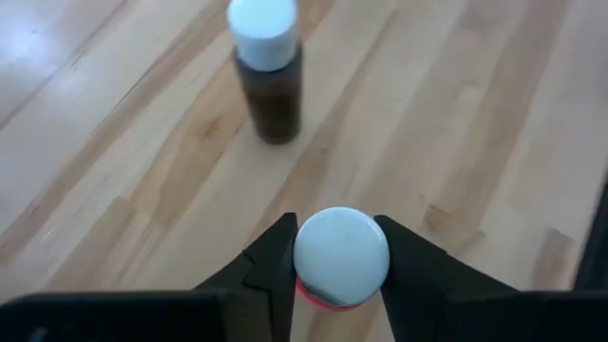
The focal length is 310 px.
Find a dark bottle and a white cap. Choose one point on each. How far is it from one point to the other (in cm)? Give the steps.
Dark bottle: at (269, 51), depth: about 12.4 cm
White cap: at (262, 19), depth: about 11.9 cm
Difference across the image: about 1.1 cm
Depth difference = 12.4 - 11.9 = 0.5 cm
Distance = sqrt(difference across the image^2 + depth difference^2) = sqrt(1.1^2 + 0.5^2) = 1.2 cm
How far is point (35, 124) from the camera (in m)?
0.209
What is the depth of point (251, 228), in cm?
19.4
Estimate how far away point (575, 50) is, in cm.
23.8
